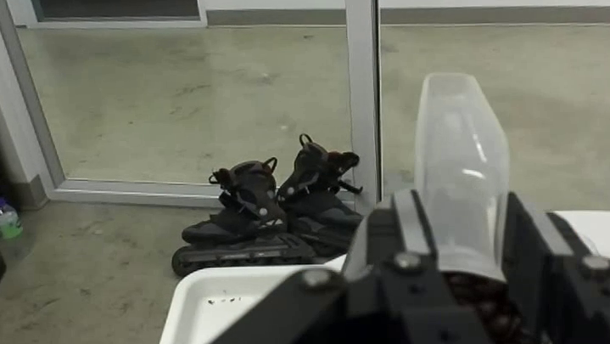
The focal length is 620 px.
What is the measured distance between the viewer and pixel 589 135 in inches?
93.60

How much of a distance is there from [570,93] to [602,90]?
5.67 inches

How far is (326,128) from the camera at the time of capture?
7.760 feet

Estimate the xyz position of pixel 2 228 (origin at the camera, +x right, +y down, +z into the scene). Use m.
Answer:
(-0.979, 0.182, 2.095)

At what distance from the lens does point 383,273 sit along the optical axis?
0.13m

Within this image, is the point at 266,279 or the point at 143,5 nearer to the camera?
the point at 266,279

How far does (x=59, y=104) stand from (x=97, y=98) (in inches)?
6.33

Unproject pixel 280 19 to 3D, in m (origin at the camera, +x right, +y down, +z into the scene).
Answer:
(-0.112, -0.714, 2.919)

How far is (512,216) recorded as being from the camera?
15.6cm

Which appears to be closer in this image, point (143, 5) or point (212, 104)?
point (212, 104)

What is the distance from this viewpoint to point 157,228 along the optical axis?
208.2cm

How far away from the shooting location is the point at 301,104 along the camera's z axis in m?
2.57

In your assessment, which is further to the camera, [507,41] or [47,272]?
[507,41]

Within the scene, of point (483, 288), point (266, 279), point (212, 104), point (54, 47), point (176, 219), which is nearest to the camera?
point (483, 288)

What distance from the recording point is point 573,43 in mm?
3167

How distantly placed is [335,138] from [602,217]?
5.432 feet

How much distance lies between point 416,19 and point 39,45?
202.3cm

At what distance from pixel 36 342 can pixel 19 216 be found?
671mm

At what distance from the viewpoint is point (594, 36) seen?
10.547 ft

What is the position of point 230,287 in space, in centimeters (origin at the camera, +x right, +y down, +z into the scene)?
(-7.2, 11.2, 61.3)

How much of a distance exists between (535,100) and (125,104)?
5.870 ft

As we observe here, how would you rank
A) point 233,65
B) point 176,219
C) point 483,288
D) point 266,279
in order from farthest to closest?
point 233,65, point 176,219, point 266,279, point 483,288

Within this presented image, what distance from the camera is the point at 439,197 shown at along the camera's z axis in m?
0.17
